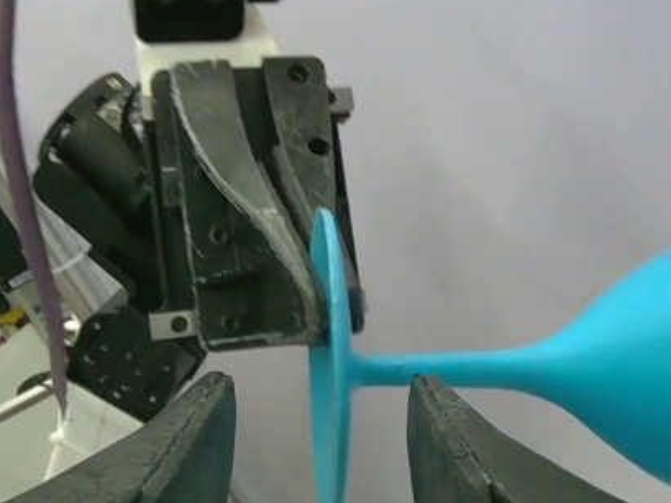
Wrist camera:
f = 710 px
Prompt: how far away is the spot at pixel (105, 502) from the camera in this shot
Roughly is fine.
Response: About 8 cm

Prompt: Which object lies further away from the lens, the spot at pixel (501, 259) or the spot at pixel (534, 379)?
Response: The spot at pixel (501, 259)

Prompt: Which of the two, the spot at pixel (442, 335) or the spot at pixel (238, 276), is further from the camera?
Response: The spot at pixel (442, 335)

Prompt: How far is the spot at pixel (534, 426) from where the picture was taken? Roughly is fine.
Response: About 71 cm

Prompt: what depth is the spot at pixel (450, 264) at
Roughly is fine.
Response: About 65 cm

